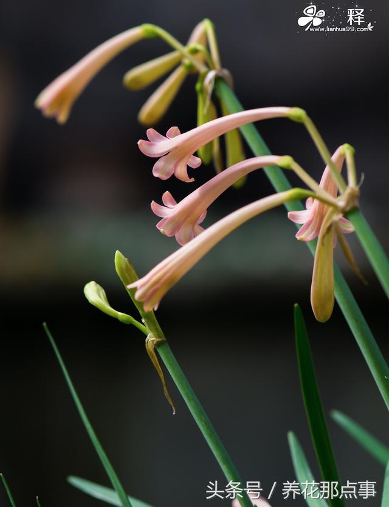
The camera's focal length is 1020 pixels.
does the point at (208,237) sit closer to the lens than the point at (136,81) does Yes
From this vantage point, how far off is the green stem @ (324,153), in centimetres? Around 28 cm
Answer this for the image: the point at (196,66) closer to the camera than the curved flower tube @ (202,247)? No
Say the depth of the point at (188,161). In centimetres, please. Around 32 cm
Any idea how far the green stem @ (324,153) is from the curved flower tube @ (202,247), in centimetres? Around 4 cm
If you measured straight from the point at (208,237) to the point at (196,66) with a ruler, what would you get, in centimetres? Around 11 cm
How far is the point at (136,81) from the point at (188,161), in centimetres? Around 12 cm
